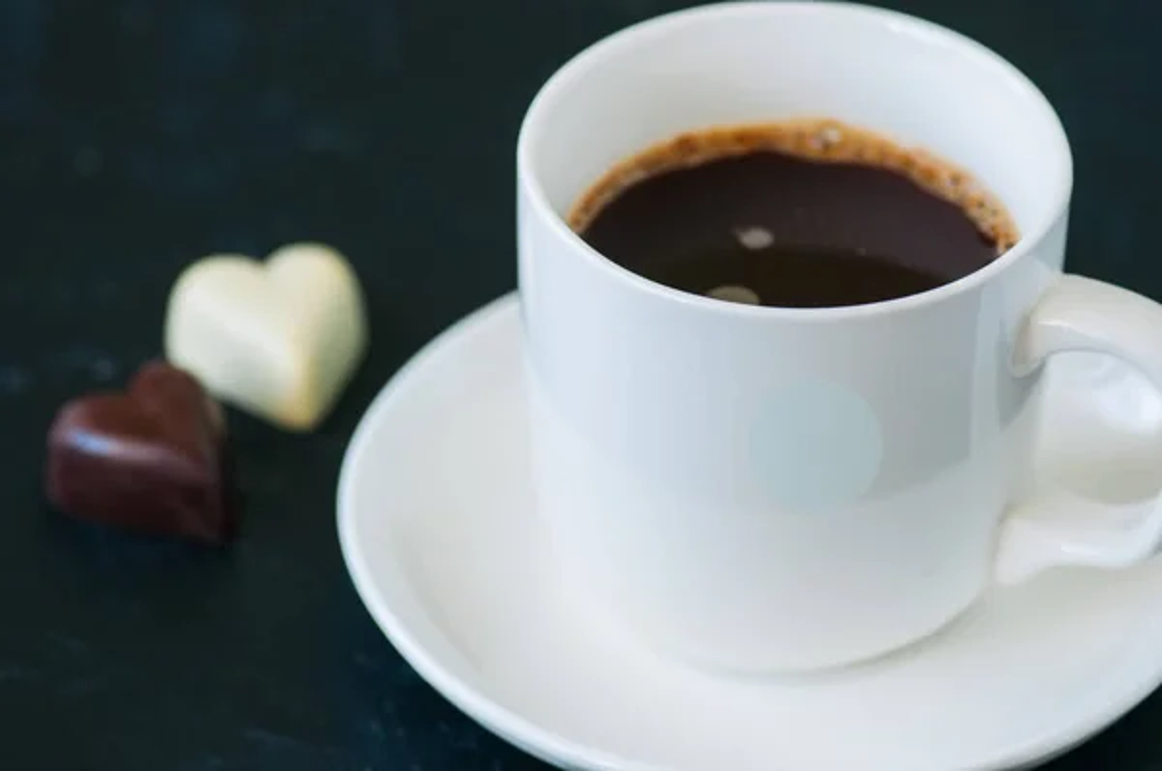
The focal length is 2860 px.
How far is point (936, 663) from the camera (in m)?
0.352
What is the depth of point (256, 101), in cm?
46.7
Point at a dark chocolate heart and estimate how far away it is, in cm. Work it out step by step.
Position in the image: (146, 458)
Edges: (49, 432), (229, 479)
Span in pixels = √((229 - 49)² + (479 - 432)²) = 186 px
Real span ≈ 2.5 cm
Distance from the camera = focal length × real span / span in pixels = 2860 × 2.5 / 186 = 38.4 cm
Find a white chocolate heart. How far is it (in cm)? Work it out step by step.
Position in the image: (270, 330)
Edges: (167, 314), (365, 345)
Span in pixels = √((365 - 167)² + (345 - 314)²) = 200 px
Real span ≈ 2.8 cm
Distance from the camera = focal length × real span / span in pixels = 2860 × 2.8 / 200 = 40.0 cm
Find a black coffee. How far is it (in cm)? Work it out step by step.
Position in the image: (795, 215)
Edges: (574, 212), (1011, 223)
Span in pixels = √((1011 - 574)² + (223 - 212)²) = 437 px
Real span ≈ 5.6 cm
Distance from the camera = focal length × real span / span in pixels = 2860 × 5.6 / 437 = 36.6 cm
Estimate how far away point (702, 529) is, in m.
0.335
